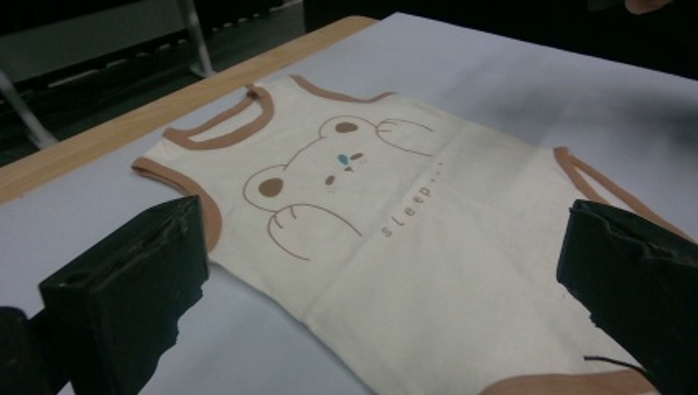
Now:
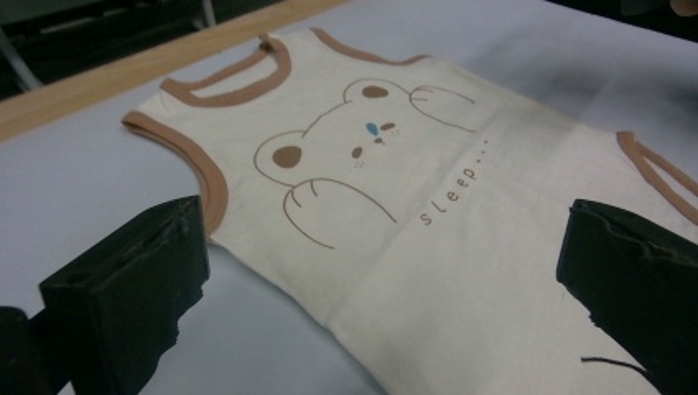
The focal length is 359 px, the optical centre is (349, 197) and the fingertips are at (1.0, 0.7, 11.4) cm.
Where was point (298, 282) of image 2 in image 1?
[280, 288]
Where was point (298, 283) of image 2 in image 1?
[280, 289]
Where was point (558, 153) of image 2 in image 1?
[503, 169]
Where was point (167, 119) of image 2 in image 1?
[169, 162]
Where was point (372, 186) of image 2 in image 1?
[342, 208]
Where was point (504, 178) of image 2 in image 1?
[454, 193]
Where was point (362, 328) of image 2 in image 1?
[332, 321]
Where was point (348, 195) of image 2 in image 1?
[322, 216]
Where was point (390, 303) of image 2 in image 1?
[355, 301]
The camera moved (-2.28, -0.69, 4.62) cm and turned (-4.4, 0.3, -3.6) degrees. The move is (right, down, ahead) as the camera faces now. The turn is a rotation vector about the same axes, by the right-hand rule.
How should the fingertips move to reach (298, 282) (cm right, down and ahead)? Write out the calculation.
In image 1: (280, 288)
Lens distortion: small
Without the rotation = (280, 288) rotated by (4.4, -0.3, 3.6) degrees = (275, 255)
Shift in y = 255 − 282 = -27 px
Pixels from centre = 255 − 197 = 58 px
Depth = (focal length × move down − pixels from centre × move ahead) / shift = (359 × (-0.69) − 58 × 4.62) / (-27) = (-247.71 − 267.96) / (-27) = -515.67 / (-27) = 19.1 cm
Right of the camera = (x − centre x) × depth / focal length = (298 − 349) × 19.1 / 359 = -2.7 cm
Down from the camera = (y − centre y) × depth / focal length = (282 − 197) × 19.1 / 359 = 4.5 cm
From the fingertips = (right, down, depth) − fingertips = (-2.7, 4.5, 19.1) − (1.0, 0.7, 11.4) = (-3.7, 3.8, 7.7) cm
If I closed now, would that point be between the fingertips? no
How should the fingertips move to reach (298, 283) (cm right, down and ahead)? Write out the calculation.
In image 1: (280, 289)
Lens distortion: small
Without the rotation = (280, 289) rotated by (4.4, -0.3, 3.6) degrees = (274, 256)
Shift in y = 256 − 283 = -27 px
Pixels from centre = 256 − 197 = 59 px
Depth = (focal length × move down − pixels from centre × move ahead) / shift = (359 × (-0.69) − 59 × 4.62) / (-27) = (-247.71 − 272.58) / (-27) = -520.29 / (-27) = 19.3 cm
Right of the camera = (x − centre x) × depth / focal length = (298 − 349) × 19.3 / 359 = -2.7 cm
Down from the camera = (y − centre y) × depth / focal length = (283 − 197) × 19.3 / 359 = 4.6 cm
From the fingertips = (right, down, depth) − fingertips = (-2.7, 4.6, 19.3) − (1.0, 0.7, 11.4) = (-3.7, 3.9, 7.9) cm
If I closed now, would that point be between the fingertips? no
